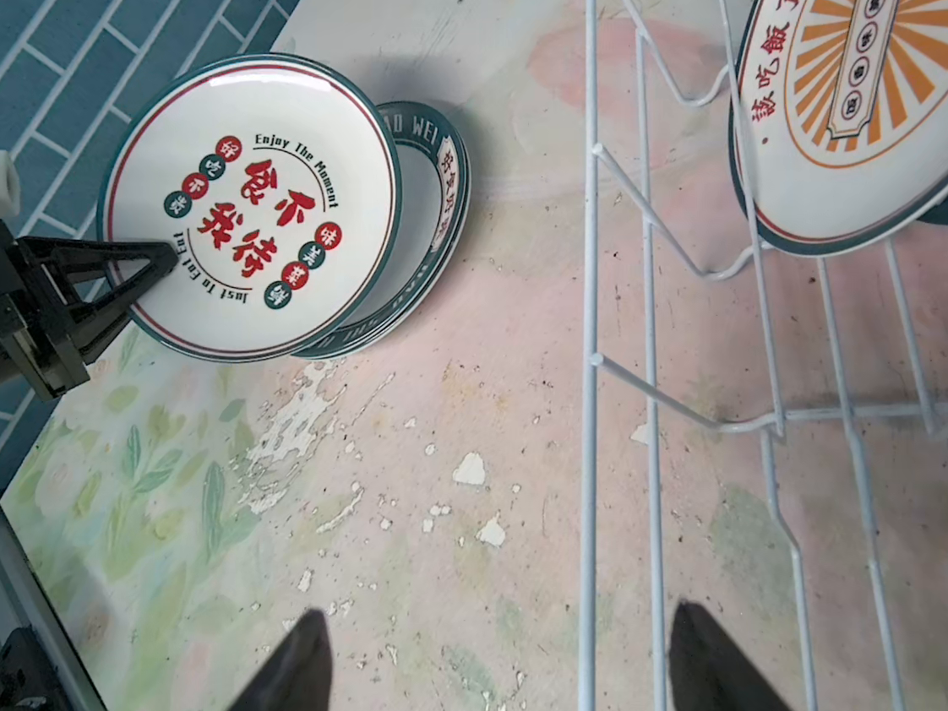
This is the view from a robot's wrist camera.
Is the white-backed plate seen at (256, 168) closer to the image's left edge than to its right edge?
A. yes
B. no
A
To push the white-backed plate seen at (256, 168) off the farther of the photo's left and right edges, which side of it do I poke, left or right?
A. right
B. left
B
